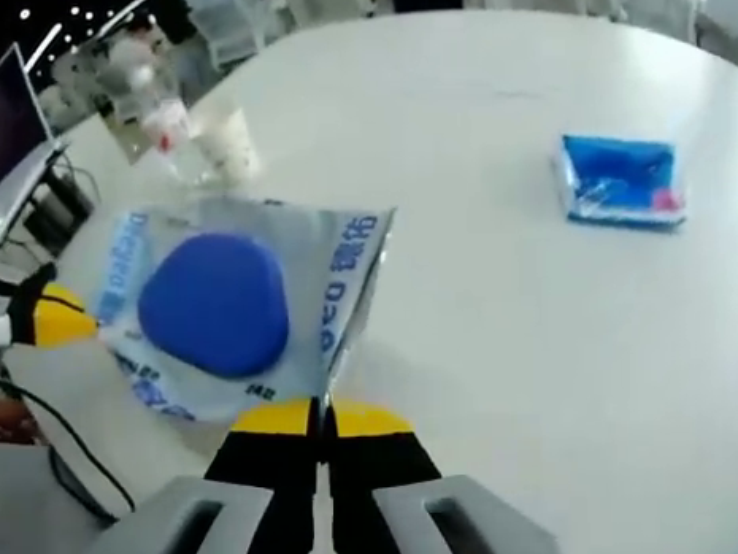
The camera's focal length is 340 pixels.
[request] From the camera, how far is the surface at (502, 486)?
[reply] 148 mm
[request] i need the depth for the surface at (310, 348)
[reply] 137 mm
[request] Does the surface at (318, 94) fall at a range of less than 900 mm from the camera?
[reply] Yes
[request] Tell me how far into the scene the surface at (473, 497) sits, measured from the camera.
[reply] 57 mm
